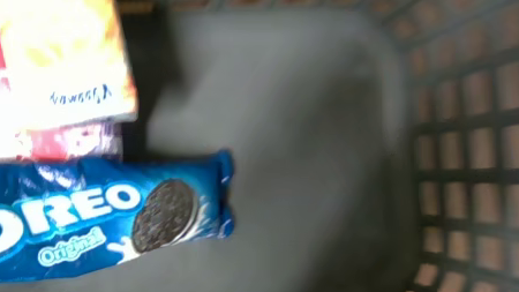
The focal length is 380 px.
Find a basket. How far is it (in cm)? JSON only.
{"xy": [475, 148], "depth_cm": 24.4}
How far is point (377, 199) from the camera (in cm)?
29.4
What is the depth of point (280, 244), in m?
0.277
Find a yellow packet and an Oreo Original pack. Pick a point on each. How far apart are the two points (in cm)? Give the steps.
Yellow packet: pixel (54, 44), depth ≈ 16.4 cm
Oreo Original pack: pixel (50, 231), depth ≈ 18.1 cm
Offset across the image ≈ 8.5 cm
Depth offset = 18.1 - 16.4 = 1.7 cm
Straight-line distance = sqrt(offset across the image^2 + depth offset^2) = sqrt(8.5^2 + 1.7^2) = 8.7 cm
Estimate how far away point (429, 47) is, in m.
0.266
